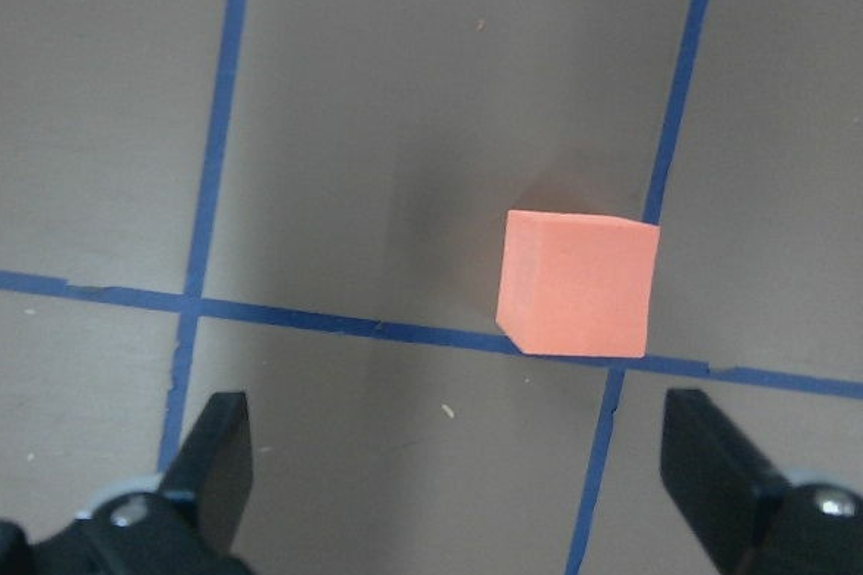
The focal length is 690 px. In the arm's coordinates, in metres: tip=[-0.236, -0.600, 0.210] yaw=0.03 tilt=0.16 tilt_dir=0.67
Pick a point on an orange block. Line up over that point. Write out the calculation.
Orange block: at (577, 274)
Spot straight below the gripper: (383, 270)
Offset right in the image ≈ 0.085 m
Offset up in the image ≈ 0.004 m
Image right, in the arm's axes = (cos(yaw), sin(yaw)) = (cos(0.03), sin(0.03)) = (1.000, 0.030)
Image up, in the arm's axes = (-sin(yaw), cos(yaw)) = (-0.030, 1.000)
Move = offset right × image right + offset up × image up = 0.085 × (1.000, 0.030) + 0.004 × (-0.030, 1.000) = (0.085, 0.007) m
New position = tip + move = (-0.236, -0.600) + (0.085, 0.007) = (-0.151, -0.593) m
Length of the move = √(0.085² + 0.007²) = 0.085 m
Lined up before the move (within 0.02 m)? 0.085 ≥ 0.02, so no
